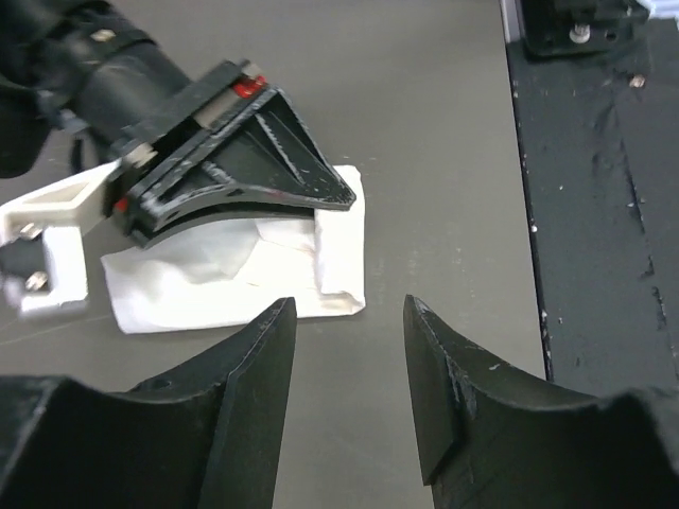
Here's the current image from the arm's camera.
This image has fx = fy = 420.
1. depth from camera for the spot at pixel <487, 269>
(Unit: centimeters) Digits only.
25
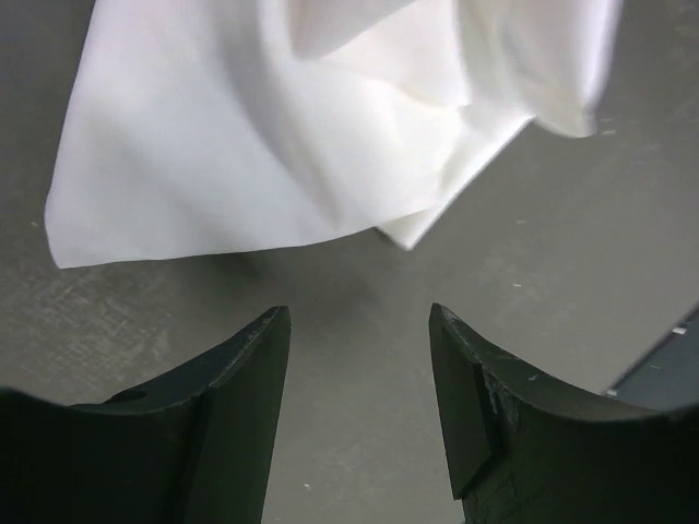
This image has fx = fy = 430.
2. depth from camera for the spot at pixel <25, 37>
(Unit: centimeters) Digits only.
11
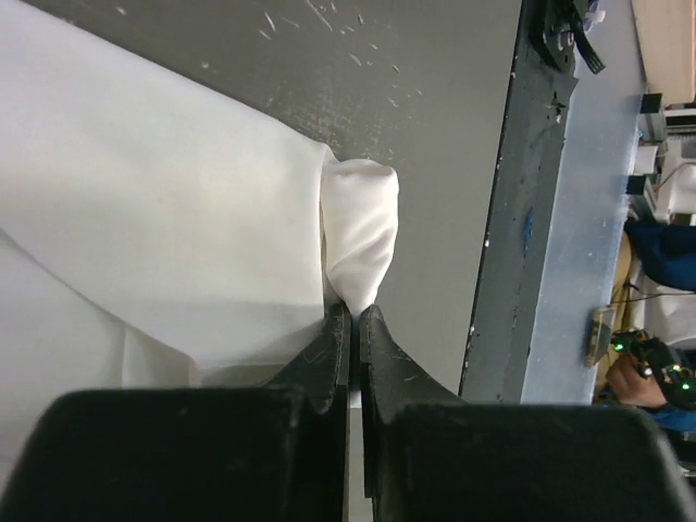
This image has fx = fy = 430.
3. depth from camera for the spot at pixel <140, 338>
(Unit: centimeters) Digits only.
10
